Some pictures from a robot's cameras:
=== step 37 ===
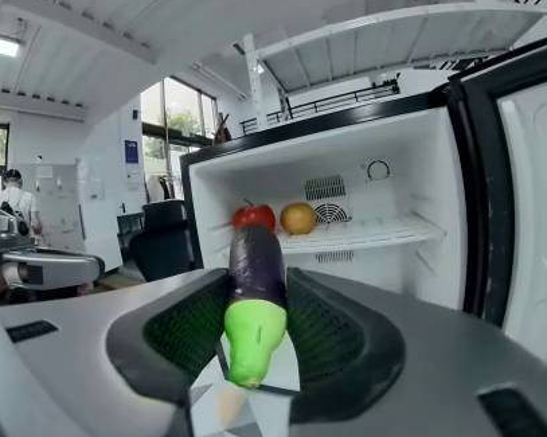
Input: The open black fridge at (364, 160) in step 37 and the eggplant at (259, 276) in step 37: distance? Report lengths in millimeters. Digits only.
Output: 383
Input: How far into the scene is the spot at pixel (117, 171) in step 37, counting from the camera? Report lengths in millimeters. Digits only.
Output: 2829
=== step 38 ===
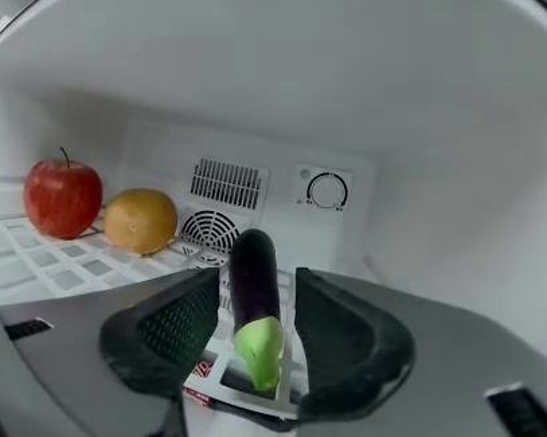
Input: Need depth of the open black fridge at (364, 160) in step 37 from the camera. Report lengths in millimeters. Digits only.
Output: 403
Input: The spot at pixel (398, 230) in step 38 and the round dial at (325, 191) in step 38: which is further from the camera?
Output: round dial at (325, 191) in step 38
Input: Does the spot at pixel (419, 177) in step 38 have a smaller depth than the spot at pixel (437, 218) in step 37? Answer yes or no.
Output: Yes.
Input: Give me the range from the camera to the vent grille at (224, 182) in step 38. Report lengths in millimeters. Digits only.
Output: 235
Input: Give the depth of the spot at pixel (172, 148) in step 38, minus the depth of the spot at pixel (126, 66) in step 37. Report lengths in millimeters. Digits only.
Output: -1315
